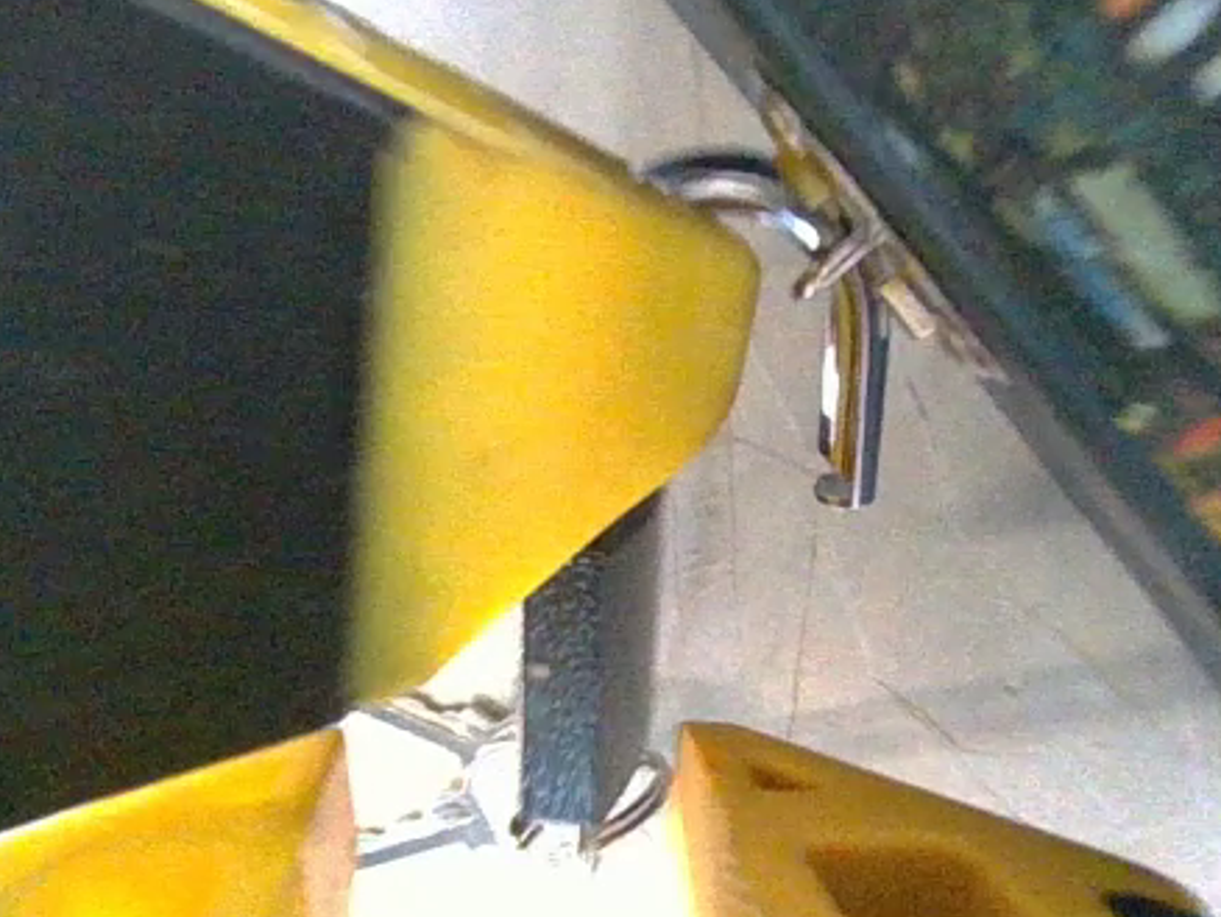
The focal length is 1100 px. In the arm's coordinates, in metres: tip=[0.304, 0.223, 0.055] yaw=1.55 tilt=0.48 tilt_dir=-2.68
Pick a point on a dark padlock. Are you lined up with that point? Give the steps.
Dark padlock: at (589, 667)
Spot straight below the gripper: (518, 774)
Gap right in the image ~ 0.007 m
Gap up in the image ~ 0.011 m
Image right, in the arm's axes = (cos(yaw), sin(yaw)) = (cos(1.55), sin(1.55)) = (0.021, 1.000)
Image up, in the arm's axes = (-sin(yaw), cos(yaw)) = (-1.000, 0.021)
Move = gap right * image right + gap up * image up = 0.007 * (0.021, 1.000) + 0.011 * (-1.000, 0.021) = (-0.011, 0.007) m
Goal = tip + move = (0.304, 0.223) + (-0.011, 0.007) = (0.293, 0.230) m
Distance to move = sqrt((-0.011)**2 + 0.007**2) = 0.013 m
Lined up (within 0.02 m)? 0.013 < 0.02, so yes
